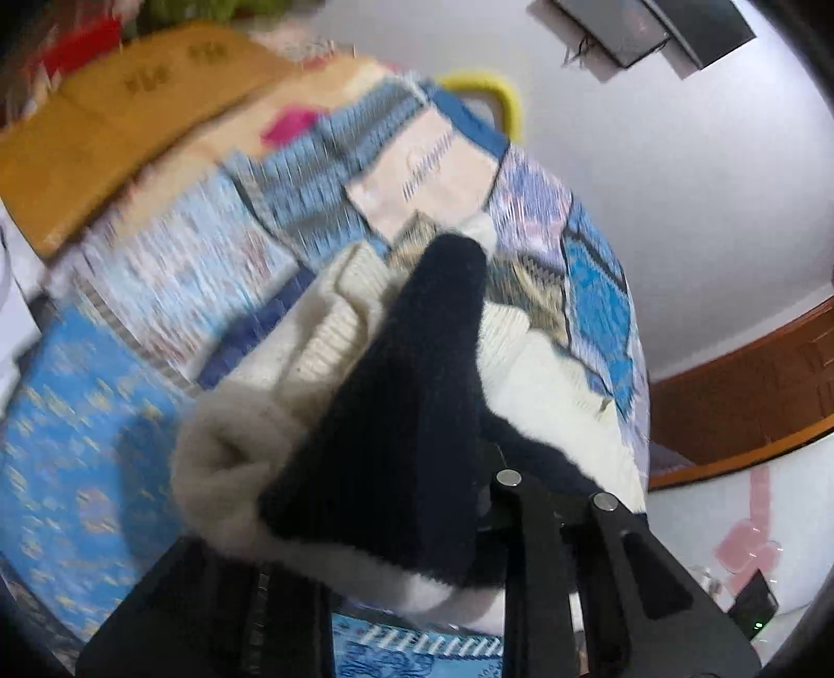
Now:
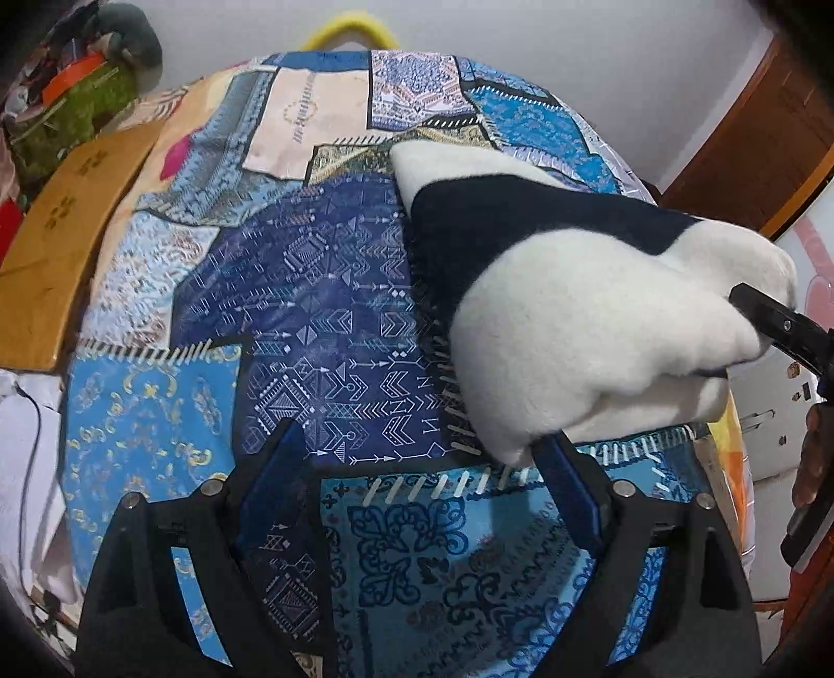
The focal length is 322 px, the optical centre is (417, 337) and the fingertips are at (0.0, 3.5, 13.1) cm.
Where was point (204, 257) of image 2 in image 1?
[269, 293]
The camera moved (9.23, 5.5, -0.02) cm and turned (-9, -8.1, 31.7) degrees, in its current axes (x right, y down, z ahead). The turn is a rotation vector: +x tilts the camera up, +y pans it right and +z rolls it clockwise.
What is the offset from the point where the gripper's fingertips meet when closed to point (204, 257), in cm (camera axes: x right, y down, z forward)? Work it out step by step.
Match in image 1: (269, 293)
Lens distortion: too large to triangulate
Estimated depth ≈ 22.3 cm
Right of the camera ≈ -18.1 cm
Down from the camera ≈ -6.8 cm
Offset = (right, down, depth) - fingertips = (-18.1, -6.8, 22.3) - (0.0, 3.5, 13.1) = (-18.1, -10.3, 9.2) cm
Between the fingers? no
